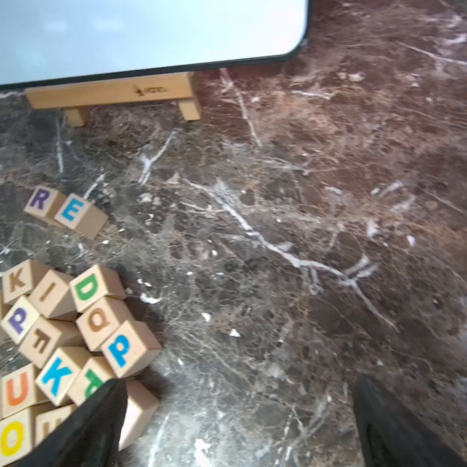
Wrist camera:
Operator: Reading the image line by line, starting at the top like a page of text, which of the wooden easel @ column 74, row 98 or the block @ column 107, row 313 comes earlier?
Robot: the wooden easel
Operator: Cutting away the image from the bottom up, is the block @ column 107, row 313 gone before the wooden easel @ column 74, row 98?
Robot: yes
